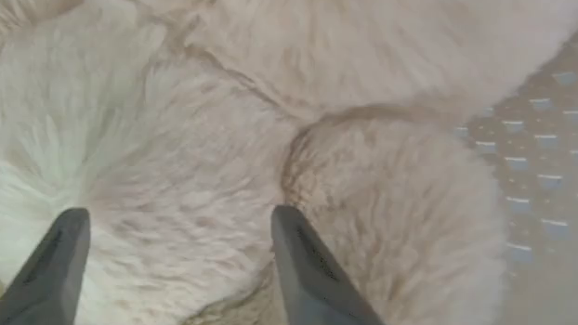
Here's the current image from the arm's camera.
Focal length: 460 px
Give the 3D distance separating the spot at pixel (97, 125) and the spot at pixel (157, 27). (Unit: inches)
1.1 inches

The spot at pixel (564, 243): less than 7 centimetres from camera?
No.

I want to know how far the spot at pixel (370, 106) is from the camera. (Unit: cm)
Maybe 11.7 centimetres.

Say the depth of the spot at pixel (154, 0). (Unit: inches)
Roughly 4.3 inches.

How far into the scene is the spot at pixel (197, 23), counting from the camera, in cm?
Around 10.9 centimetres.

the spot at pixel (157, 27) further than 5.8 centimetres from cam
Yes.

